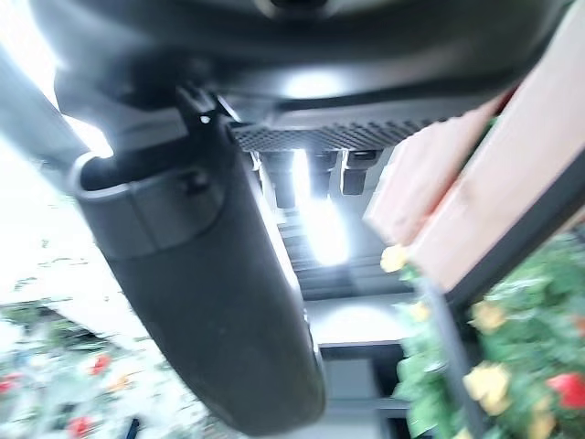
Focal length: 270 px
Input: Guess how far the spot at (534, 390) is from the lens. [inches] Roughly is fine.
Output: Depth: 10 in.
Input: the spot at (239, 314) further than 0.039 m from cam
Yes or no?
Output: yes
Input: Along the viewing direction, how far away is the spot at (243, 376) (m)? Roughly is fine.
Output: About 0.08 m.
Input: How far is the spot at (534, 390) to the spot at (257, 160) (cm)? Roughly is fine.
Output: About 33 cm apart.
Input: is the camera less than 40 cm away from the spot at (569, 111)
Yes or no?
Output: yes
